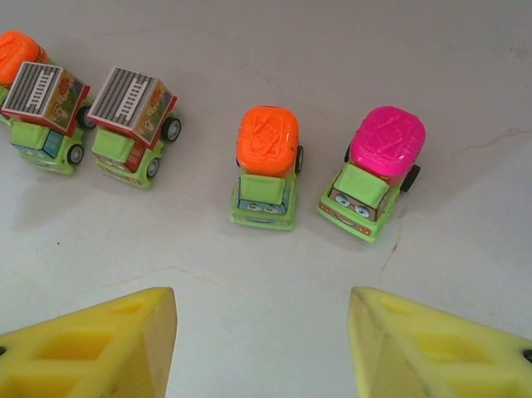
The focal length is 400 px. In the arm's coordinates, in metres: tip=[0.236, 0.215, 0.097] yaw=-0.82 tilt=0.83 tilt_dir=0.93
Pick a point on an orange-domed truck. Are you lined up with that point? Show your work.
Orange-domed truck: pixel (266, 166)
Where the gripper would land if it went straight down: (297, 307)
Gap right in the image ≈ -0.009 m
Gap up in the image ≈ 0.053 m
Image right, in the arm's axes = (cos(yaw), sin(yaw)) = (cos(-0.82), sin(-0.82)) = (0.682, -0.731)
Image up, in the arm's axes = (-sin(yaw), cos(yaw)) = (0.731, 0.682)
Move = gap right * image right + gap up * image up = -0.009 * (0.682, -0.731) + 0.053 * (0.731, 0.682) = (0.033, 0.043) m
Target = tip + move = (0.236, 0.215) + (0.033, 0.043) = (0.269, 0.258) m
Distance to move = sqrt(0.033^2 + 0.043^2) = 0.054 m
Lined up (within 0.02 m)? 0.054 >= 0.02, so no
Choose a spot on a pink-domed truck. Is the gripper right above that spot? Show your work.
Pink-domed truck: pixel (374, 171)
Where the gripper would land if it went straight down: (297, 307)
Gap right in the image ≈ 0.034 m
Gap up in the image ≈ 0.050 m
Image right, in the arm's axes = (cos(yaw), sin(yaw)) = (cos(-0.82), sin(-0.82)) = (0.682, -0.731)
Image up, in the arm's axes = (-sin(yaw), cos(yaw)) = (0.731, 0.682)
Move = gap right * image right + gap up * image up = 0.034 * (0.682, -0.731) + 0.050 * (0.731, 0.682) = (0.060, 0.009) m
Target = tip + move = (0.236, 0.215) + (0.060, 0.009) = (0.296, 0.224) m
Distance to move = sqrt(0.060^2 + 0.009^2) = 0.061 m
Lined up (within 0.02 m)? 0.061 >= 0.02, so no
